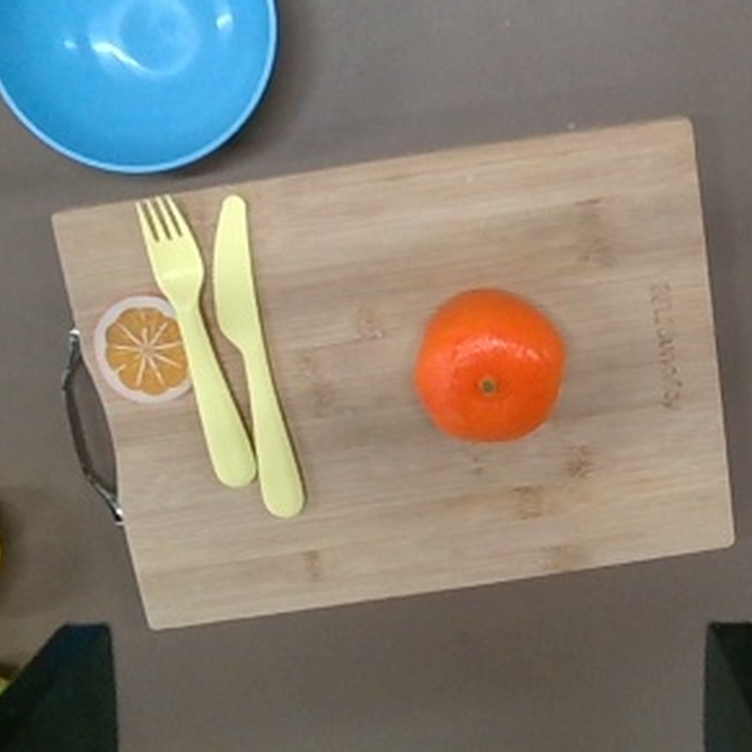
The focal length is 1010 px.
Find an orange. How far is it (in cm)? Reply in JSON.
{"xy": [489, 365], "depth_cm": 46.6}
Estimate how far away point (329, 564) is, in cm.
54.8
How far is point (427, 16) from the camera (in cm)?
50.4
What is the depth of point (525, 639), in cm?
57.0
